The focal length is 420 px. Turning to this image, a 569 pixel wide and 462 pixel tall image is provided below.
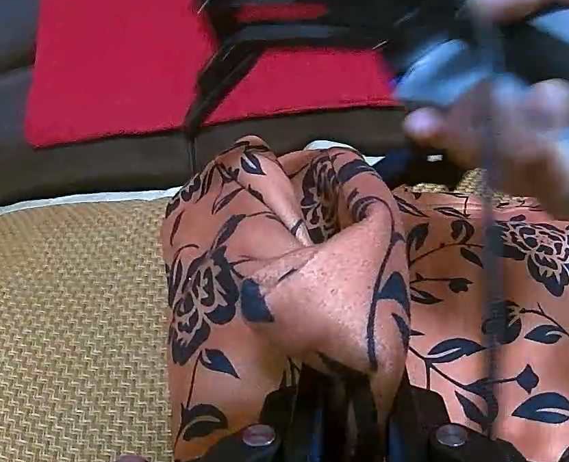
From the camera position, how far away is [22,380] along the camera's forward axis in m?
0.23

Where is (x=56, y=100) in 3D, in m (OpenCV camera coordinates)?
(-0.286, -0.159, 0.448)

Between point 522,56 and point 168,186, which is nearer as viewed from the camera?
point 522,56

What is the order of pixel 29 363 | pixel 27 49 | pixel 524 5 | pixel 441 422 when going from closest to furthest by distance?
pixel 441 422, pixel 524 5, pixel 29 363, pixel 27 49

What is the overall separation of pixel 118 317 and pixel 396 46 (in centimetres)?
24.5

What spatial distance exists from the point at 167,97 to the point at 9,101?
22.5 cm

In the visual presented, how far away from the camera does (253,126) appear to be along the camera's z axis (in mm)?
481

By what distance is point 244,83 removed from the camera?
18.34 inches

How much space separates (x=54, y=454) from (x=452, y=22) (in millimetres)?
284

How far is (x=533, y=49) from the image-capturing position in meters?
0.10

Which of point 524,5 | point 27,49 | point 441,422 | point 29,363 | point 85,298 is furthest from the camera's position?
point 27,49

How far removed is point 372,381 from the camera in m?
0.09

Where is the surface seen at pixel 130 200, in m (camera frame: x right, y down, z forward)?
(-0.162, -0.033, 0.420)

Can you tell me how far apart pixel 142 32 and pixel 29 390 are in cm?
41.1

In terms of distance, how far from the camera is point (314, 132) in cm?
48.0

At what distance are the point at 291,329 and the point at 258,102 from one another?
0.41 m

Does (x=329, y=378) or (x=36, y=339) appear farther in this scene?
(x=36, y=339)

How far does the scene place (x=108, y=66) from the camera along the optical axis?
1.488 feet

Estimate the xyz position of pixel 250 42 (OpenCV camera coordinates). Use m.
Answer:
(-0.017, -0.079, 0.166)

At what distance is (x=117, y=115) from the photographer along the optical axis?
460 millimetres

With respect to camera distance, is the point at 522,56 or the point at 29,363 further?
the point at 29,363

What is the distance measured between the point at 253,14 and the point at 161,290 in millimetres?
207

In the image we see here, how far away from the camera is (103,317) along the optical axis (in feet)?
0.92
